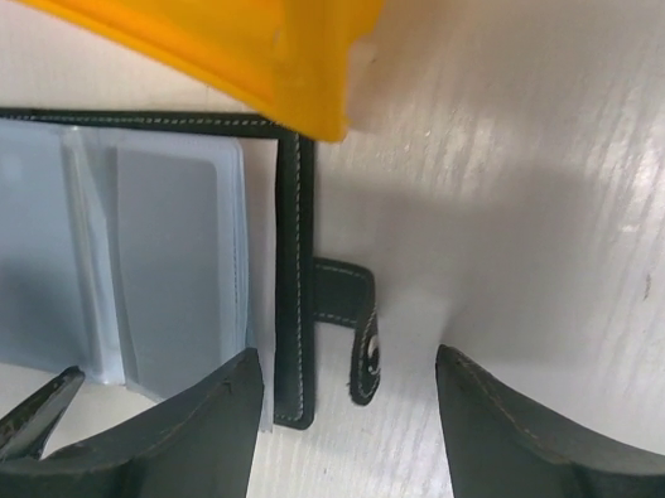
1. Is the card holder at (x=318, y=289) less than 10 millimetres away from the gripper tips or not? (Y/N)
N
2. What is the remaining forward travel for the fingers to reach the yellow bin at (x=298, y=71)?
It's 1.3 centimetres.
